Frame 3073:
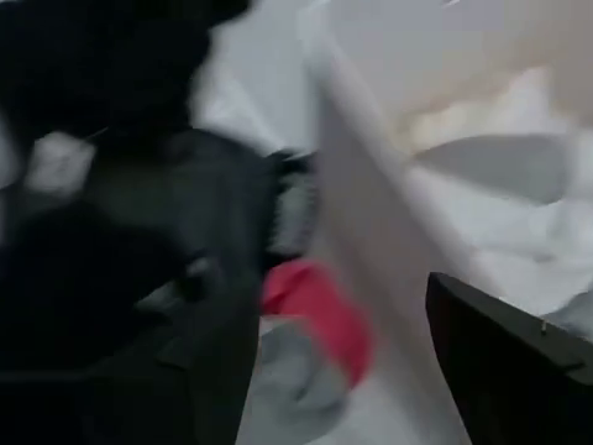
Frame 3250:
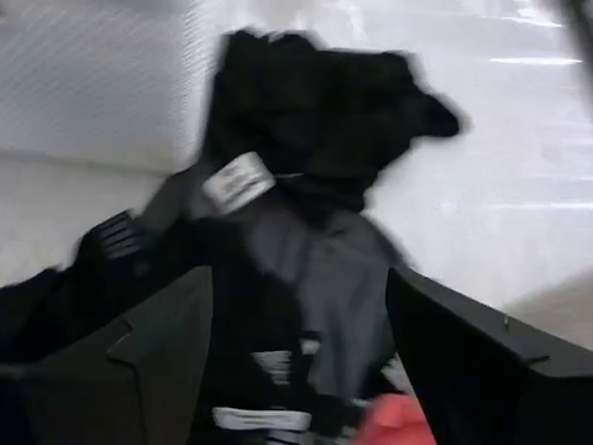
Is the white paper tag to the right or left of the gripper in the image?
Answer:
Left
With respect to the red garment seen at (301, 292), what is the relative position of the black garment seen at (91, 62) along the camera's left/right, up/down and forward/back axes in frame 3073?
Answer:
7.6 inches to the left, 7.9 inches up, 2.1 inches forward
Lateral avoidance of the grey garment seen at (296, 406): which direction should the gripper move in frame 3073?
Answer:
Right
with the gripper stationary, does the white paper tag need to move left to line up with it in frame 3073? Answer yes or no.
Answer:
No
